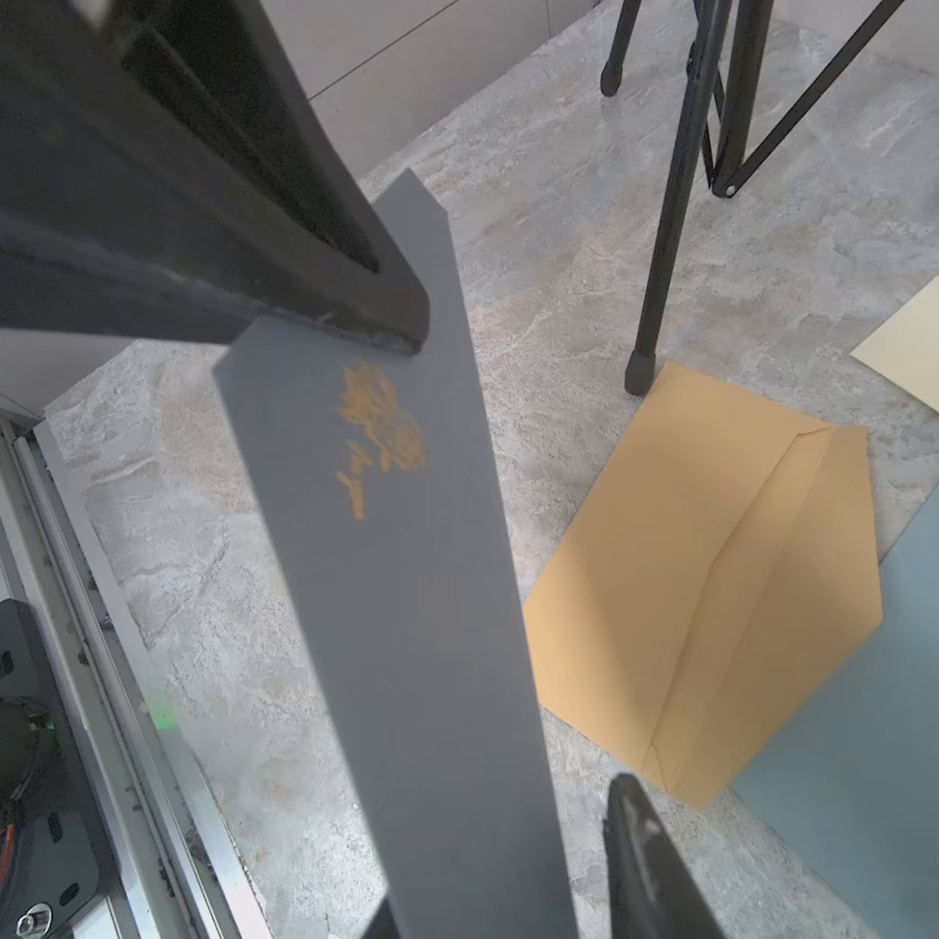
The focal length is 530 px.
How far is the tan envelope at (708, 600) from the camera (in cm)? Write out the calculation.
Real span ≈ 22.0 cm
Edges: (615, 758), (816, 418)
Span in the image = sqrt((816 - 615)^2 + (758 - 418)^2) = 395 px
Depth = focal length * real span / span in the image = 530 * 22.0 / 395 = 29.5 cm
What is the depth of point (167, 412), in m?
0.414
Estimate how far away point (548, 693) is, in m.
0.284
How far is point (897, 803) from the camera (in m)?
0.241
